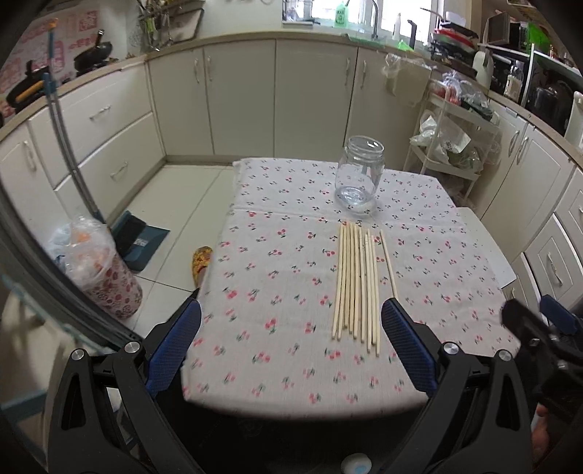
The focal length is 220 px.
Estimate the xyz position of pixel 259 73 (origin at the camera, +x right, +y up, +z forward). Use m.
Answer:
(-0.145, 0.787, 0.864)

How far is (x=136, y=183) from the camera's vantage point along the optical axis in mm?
1059

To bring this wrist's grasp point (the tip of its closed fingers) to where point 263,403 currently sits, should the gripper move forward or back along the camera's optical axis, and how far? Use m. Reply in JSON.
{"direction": "forward", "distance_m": 0.058}

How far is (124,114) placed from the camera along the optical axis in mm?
798

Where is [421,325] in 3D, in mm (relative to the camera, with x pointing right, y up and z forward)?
(59, -39, 82)

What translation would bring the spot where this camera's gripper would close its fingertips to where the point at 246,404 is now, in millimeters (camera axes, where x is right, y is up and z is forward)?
(-46, -143, 56)

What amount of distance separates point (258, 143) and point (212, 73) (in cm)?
48.4

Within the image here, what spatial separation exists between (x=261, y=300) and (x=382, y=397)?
7.69 inches

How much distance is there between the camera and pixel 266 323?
25.7 cm

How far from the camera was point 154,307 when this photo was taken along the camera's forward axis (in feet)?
2.256

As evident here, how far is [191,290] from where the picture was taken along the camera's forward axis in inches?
29.57

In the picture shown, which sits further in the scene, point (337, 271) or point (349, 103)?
point (349, 103)

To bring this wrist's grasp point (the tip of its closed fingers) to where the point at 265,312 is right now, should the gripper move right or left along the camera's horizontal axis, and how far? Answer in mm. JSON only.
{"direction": "left", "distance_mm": 30}

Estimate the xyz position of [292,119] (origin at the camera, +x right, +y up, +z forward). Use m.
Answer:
(0.013, 0.603, 1.039)

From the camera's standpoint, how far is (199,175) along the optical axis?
122.6cm

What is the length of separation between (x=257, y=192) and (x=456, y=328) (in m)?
0.423

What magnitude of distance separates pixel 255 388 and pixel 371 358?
0.139 meters

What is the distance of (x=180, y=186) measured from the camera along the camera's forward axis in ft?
3.799

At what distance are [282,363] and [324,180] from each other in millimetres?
372

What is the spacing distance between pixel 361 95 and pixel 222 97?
70.5 centimetres

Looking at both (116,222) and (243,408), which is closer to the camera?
(243,408)

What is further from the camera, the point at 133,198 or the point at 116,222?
the point at 133,198

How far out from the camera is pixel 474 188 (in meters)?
0.886

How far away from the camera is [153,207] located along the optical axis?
103.8cm

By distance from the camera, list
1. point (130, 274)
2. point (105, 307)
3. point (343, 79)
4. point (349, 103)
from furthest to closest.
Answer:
point (349, 103) > point (343, 79) > point (130, 274) > point (105, 307)

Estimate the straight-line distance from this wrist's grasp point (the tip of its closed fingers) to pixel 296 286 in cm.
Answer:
16.9

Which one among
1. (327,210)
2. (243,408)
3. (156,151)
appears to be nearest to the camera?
(243,408)
